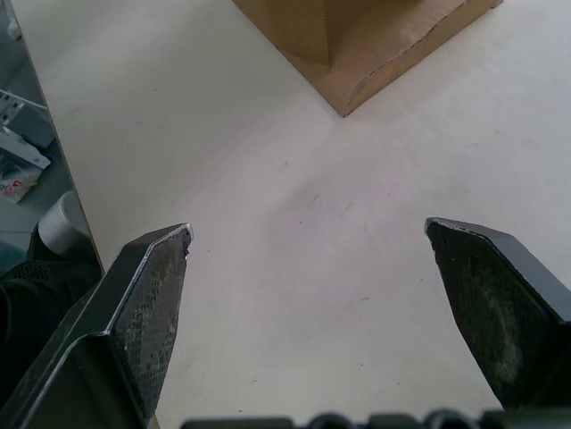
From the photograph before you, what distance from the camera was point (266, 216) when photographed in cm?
17.3

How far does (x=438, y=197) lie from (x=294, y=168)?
2.69 inches

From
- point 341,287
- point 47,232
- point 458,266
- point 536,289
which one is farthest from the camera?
point 47,232

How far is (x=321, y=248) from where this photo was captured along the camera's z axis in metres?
0.159

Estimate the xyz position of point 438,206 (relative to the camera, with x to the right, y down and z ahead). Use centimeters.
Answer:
(6.5, -0.2, 15.1)

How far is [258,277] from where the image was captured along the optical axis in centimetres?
16.3

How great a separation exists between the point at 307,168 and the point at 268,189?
0.073 feet

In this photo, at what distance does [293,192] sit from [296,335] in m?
0.066

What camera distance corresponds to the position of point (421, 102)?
17.1 cm

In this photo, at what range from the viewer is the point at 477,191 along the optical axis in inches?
5.88

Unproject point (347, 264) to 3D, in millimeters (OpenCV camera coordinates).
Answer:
(27, 23, 153)

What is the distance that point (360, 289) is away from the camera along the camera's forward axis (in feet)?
0.482

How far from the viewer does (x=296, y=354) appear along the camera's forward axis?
14.6 centimetres

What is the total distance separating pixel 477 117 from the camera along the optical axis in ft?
0.529

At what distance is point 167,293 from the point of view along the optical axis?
81 mm

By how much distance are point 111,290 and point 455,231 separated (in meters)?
0.080

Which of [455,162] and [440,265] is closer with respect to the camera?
[440,265]

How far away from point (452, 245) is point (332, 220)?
0.076 m

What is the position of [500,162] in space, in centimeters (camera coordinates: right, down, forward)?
(9.3, -2.1, 15.1)

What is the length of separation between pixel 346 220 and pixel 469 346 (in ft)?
0.276

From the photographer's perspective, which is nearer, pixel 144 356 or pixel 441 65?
pixel 144 356

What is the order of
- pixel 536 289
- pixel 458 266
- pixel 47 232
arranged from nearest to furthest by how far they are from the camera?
pixel 536 289
pixel 458 266
pixel 47 232
